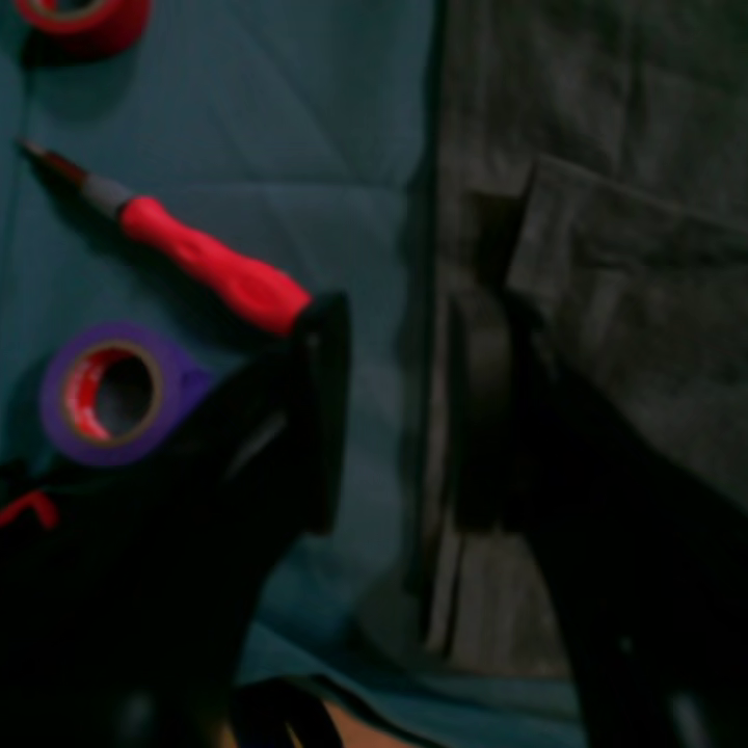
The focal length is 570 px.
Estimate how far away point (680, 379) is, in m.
0.18
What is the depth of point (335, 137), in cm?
21.4
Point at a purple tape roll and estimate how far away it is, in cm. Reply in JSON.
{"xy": [113, 341], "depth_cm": 19.6}
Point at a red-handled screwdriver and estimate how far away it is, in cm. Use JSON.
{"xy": [252, 287], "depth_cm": 19.5}
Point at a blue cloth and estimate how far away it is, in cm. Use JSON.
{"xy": [257, 117], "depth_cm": 21.9}
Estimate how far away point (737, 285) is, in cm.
18.3
